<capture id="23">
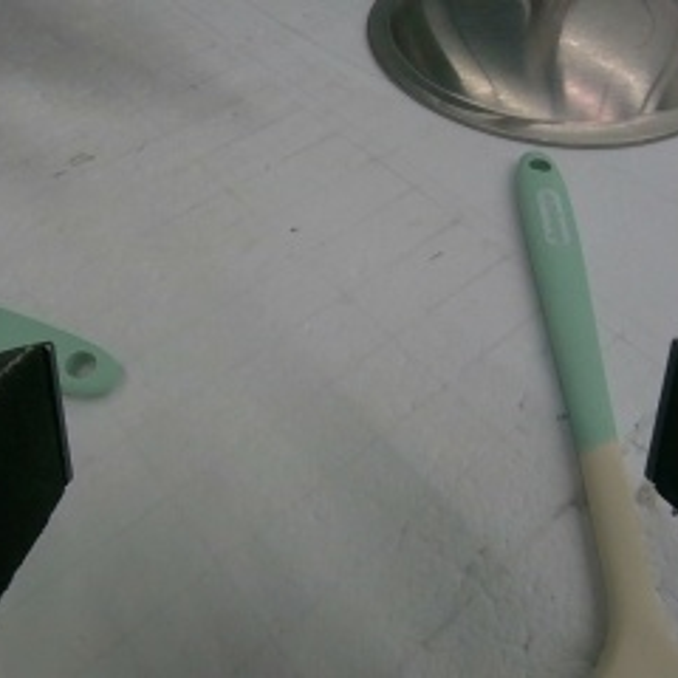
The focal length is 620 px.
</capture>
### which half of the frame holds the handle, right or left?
Right.

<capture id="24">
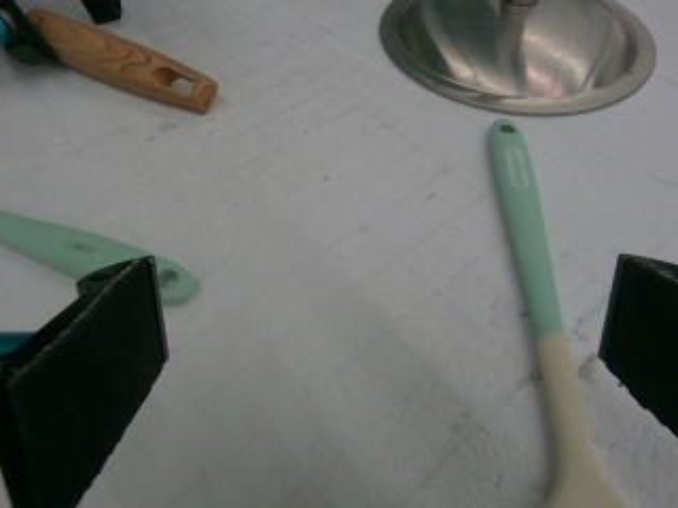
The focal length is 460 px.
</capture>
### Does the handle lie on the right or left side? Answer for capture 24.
Left.

